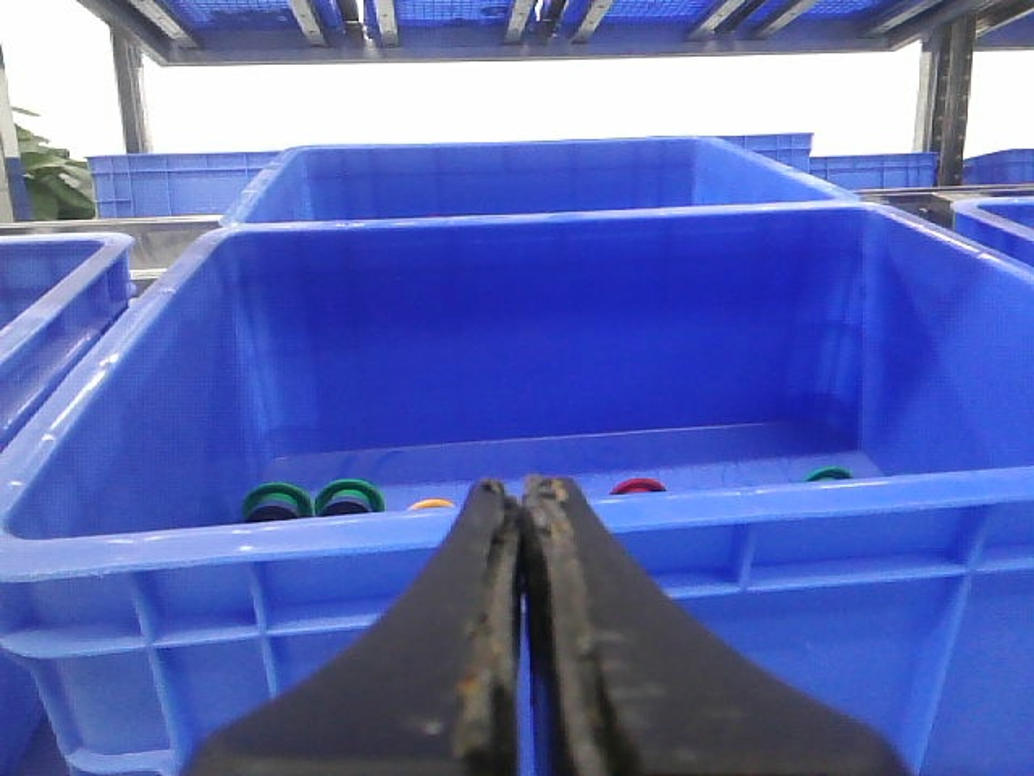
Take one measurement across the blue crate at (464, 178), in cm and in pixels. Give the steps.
True size: about 42.6 cm
Opposite edges: (249, 186), (786, 167)
Apparent size = sqrt((786 - 249)^2 + (186 - 167)^2) = 537 px
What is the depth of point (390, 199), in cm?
80.4
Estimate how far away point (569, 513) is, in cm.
10.3
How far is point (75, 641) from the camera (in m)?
0.208
